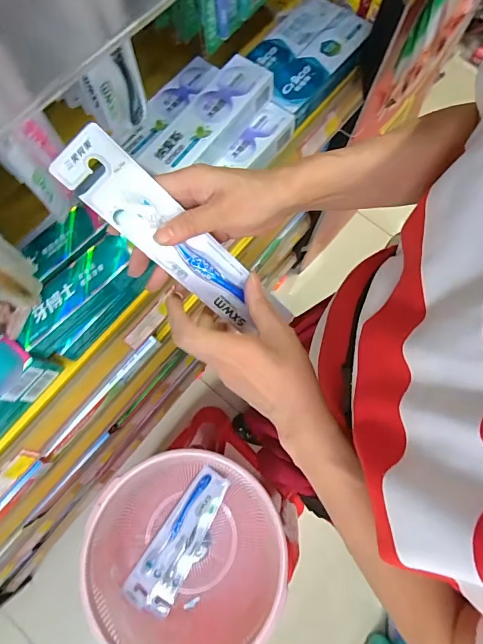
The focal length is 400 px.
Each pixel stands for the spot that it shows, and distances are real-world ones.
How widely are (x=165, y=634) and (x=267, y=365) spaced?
61.4 centimetres

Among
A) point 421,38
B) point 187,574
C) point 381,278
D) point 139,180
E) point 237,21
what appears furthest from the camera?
point 187,574

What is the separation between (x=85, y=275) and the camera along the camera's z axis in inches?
16.41

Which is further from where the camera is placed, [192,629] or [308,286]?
[308,286]

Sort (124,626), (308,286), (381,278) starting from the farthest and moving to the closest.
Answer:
(308,286), (124,626), (381,278)

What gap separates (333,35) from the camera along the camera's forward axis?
523mm

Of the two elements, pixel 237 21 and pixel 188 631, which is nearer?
pixel 237 21

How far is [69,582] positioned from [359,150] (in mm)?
1463

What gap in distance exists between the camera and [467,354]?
0.676 feet

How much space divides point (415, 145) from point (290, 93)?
255 millimetres

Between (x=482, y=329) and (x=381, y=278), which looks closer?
(x=482, y=329)

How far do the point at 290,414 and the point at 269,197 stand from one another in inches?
6.59

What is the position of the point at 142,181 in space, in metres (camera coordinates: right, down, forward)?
(-0.074, -0.106, 0.291)

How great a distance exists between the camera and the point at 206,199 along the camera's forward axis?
29.7cm

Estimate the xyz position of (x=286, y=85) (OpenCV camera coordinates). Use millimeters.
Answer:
(60, -314, 504)

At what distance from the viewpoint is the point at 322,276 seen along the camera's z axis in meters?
1.390

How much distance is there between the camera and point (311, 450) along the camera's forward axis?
312 millimetres

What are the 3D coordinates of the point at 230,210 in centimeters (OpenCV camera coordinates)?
(-0.8, -8.4, 29.1)

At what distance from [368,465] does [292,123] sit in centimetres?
41.9

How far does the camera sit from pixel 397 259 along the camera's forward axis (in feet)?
1.195

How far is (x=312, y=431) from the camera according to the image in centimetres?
31.2

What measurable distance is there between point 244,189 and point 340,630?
1266 millimetres

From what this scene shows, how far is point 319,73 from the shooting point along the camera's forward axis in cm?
50.6
